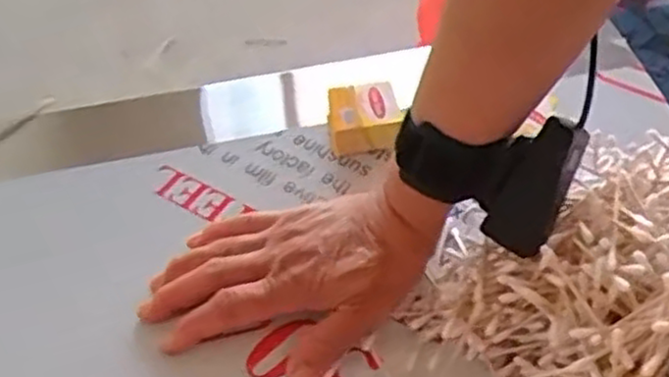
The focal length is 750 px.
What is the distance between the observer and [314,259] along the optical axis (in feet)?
1.339

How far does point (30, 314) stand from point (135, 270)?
3.13 inches

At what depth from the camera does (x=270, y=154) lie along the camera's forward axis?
500mm

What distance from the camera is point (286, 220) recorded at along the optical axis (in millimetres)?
436

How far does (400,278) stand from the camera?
0.401 meters

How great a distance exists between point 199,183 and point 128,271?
4.09 inches

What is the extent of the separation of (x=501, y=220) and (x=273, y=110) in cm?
22.1

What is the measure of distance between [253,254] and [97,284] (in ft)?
0.572

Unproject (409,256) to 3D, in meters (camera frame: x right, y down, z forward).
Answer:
(0.040, 0.037, 0.401)

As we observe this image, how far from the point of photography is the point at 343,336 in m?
0.398

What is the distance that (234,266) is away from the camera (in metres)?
0.417

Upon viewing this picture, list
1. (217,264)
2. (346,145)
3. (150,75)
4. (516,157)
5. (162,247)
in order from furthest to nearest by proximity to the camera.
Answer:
(150,75) > (162,247) > (346,145) > (217,264) > (516,157)

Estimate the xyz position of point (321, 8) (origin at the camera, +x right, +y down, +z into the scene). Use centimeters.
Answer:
(-2.8, -38.7, 160.9)

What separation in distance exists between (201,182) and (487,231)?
0.635 ft

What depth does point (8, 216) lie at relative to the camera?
49.6 centimetres

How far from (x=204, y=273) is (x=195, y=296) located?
0.013 metres

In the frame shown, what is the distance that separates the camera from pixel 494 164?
384 mm

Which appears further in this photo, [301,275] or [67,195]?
[67,195]

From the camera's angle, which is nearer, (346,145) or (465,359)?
(465,359)

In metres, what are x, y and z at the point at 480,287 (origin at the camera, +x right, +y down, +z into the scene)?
(0.077, 0.052, 0.392)

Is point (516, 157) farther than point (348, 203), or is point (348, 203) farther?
point (348, 203)

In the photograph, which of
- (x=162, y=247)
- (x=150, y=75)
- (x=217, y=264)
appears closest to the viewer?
(x=217, y=264)

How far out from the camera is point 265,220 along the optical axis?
1.460ft
